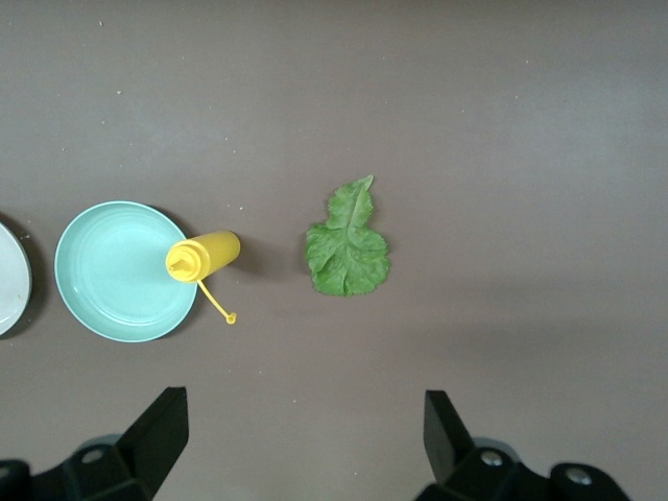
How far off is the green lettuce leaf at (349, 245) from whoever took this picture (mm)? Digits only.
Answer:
555
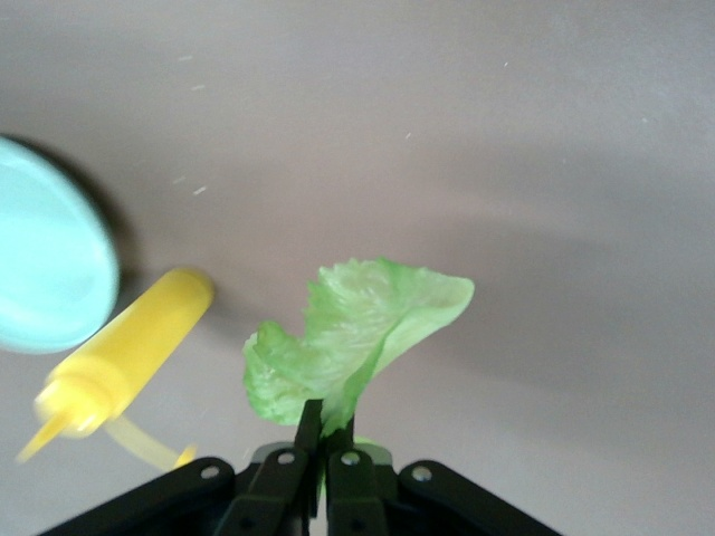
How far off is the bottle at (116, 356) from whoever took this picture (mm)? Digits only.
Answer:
267
